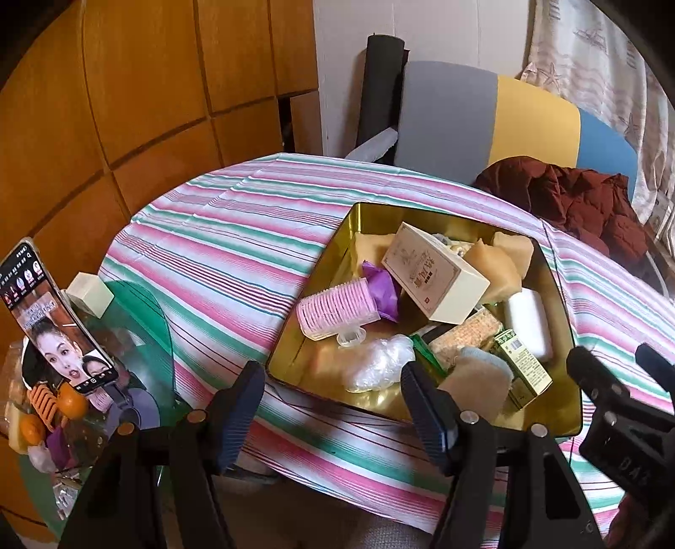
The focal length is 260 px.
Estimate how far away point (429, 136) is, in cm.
83.2
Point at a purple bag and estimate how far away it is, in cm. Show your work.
Location: (385, 290)
Endpoints: (374, 265), (398, 318)
Size in pixels = sqrt((398 - 374)^2 + (318 - 265)^2) = 58 px
Actual size: about 6.0 cm
Depth = focal length * actual size / size in pixels = 260 * 6.0 / 58 = 26.9 cm
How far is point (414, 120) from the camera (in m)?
0.824
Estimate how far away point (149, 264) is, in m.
0.369
